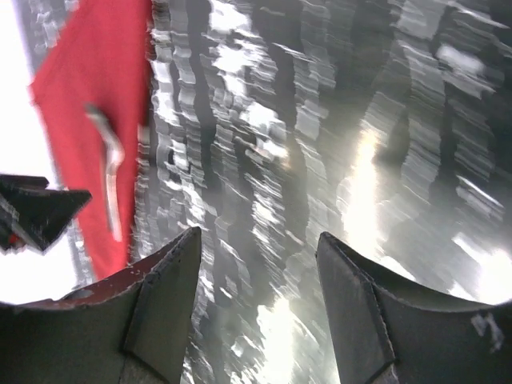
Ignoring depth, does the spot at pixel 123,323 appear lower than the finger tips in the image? Yes
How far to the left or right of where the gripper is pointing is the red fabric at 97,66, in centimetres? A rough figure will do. left by 20
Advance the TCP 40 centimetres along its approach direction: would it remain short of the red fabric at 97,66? No
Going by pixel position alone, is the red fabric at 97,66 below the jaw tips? No
